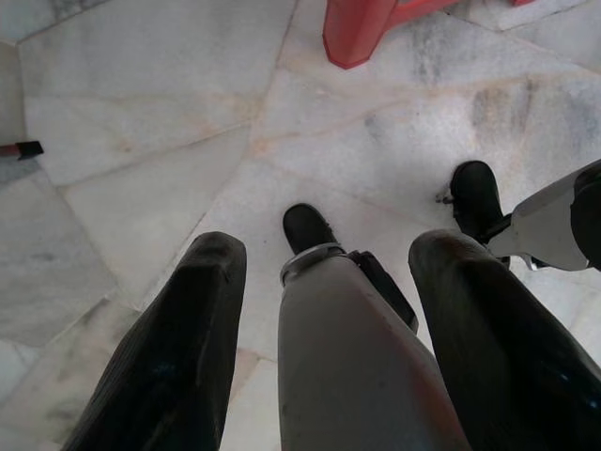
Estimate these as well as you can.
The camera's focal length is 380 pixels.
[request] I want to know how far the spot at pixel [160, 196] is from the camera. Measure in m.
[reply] 0.633 m.
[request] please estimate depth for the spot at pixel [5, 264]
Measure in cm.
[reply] 65.5 cm.
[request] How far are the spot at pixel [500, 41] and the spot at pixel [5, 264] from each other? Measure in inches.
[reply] 35.3 in.
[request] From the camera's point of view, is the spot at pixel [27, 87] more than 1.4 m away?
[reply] No.
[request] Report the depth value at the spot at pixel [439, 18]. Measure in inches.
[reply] 23.5 in.
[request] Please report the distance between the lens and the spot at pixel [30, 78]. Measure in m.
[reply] 0.611 m.
